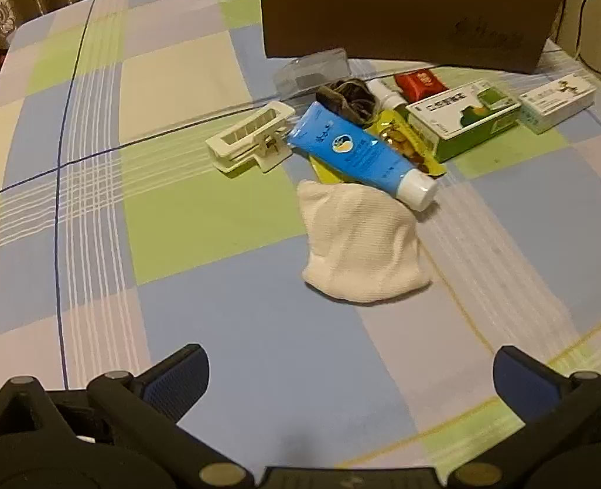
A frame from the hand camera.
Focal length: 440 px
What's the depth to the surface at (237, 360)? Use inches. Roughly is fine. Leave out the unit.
11
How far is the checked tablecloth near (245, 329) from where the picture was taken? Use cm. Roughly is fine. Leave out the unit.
30
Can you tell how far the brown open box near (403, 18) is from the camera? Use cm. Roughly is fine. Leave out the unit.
43
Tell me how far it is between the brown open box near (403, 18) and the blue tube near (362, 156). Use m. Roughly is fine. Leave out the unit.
0.20
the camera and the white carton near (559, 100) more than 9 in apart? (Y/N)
Y.
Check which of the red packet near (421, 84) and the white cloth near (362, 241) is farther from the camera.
red packet
